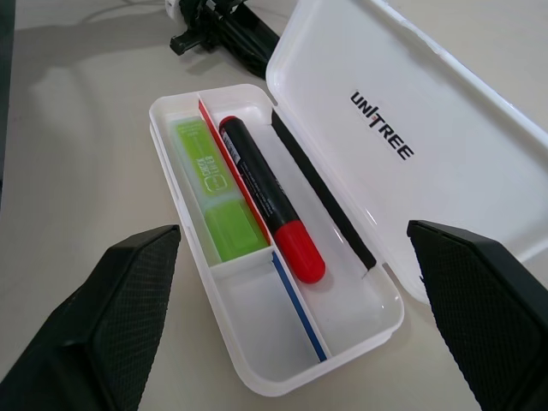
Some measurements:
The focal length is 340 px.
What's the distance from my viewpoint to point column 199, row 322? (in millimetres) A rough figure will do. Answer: Looks like 164 mm.
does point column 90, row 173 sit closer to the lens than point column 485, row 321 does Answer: nope
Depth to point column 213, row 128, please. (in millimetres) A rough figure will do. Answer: Approximately 219 mm.
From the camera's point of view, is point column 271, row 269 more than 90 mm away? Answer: yep
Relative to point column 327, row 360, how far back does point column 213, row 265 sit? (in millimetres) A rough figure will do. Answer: About 25 mm.
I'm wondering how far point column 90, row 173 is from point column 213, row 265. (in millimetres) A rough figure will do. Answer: Close to 107 mm.
